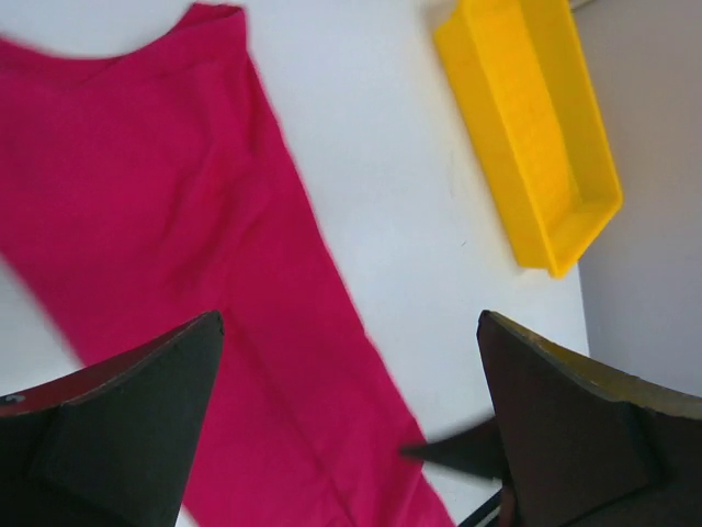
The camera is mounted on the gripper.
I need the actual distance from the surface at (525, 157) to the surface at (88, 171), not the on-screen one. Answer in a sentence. Between the surface at (525, 157) and the surface at (88, 171), the distance is 560 millimetres.
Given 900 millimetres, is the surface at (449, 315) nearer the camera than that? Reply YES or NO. YES
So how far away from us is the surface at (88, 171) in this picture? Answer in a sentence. The surface at (88, 171) is at a depth of 307 millimetres.
